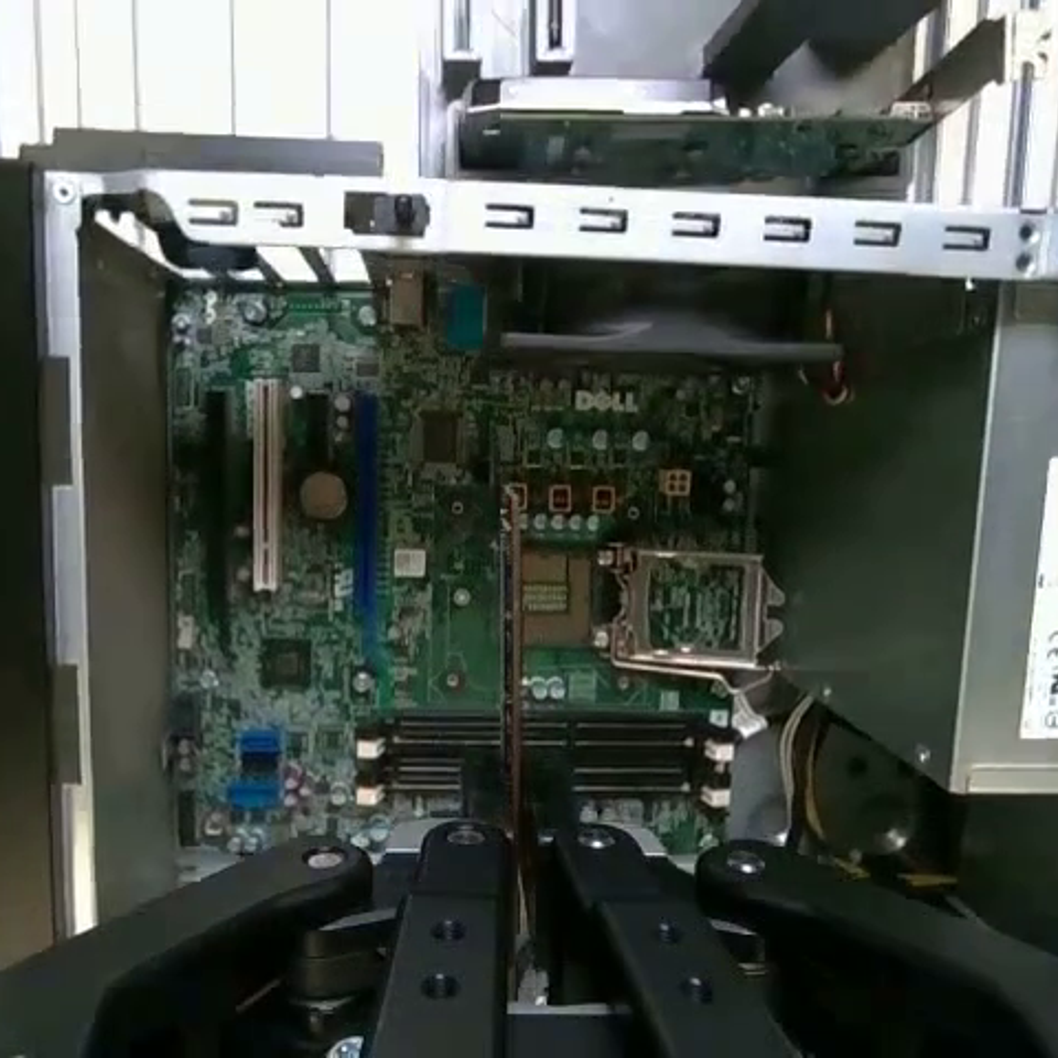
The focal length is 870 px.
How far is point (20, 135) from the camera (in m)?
0.355
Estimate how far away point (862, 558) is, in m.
0.293
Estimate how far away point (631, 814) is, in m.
0.383
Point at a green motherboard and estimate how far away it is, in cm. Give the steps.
Position in the image: (347, 450)
Endpoints: (173, 569), (746, 569)
Span in pixels = 746 - 173 = 573 px
Actual span ≈ 24.3 cm
Distance = focal length · actual span / span in pixels = 870 · 24.3 / 573 = 36.9 cm
